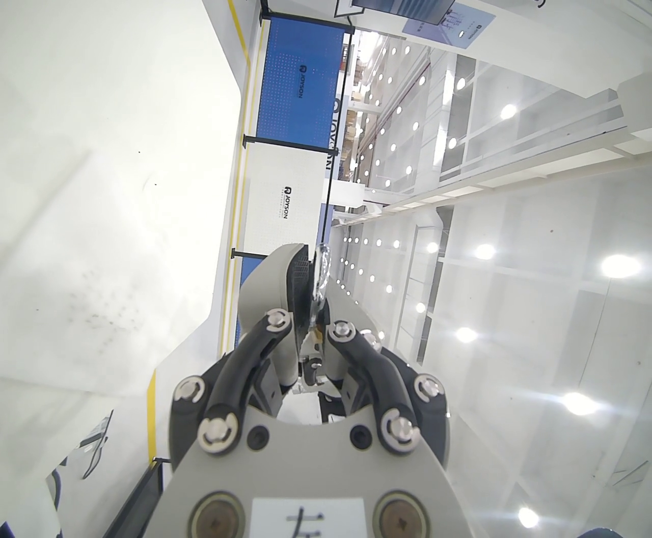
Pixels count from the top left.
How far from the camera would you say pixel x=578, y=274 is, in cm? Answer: 558.2cm, roughly.
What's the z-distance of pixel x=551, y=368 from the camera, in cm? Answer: I'd say 529.1cm.
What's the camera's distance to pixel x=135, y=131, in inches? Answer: Roughly 10.6in.
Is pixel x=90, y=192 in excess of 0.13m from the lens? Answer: Yes.
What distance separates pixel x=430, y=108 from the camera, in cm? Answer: Roughly 921.4cm from the viewpoint.
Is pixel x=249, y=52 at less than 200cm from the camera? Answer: No.
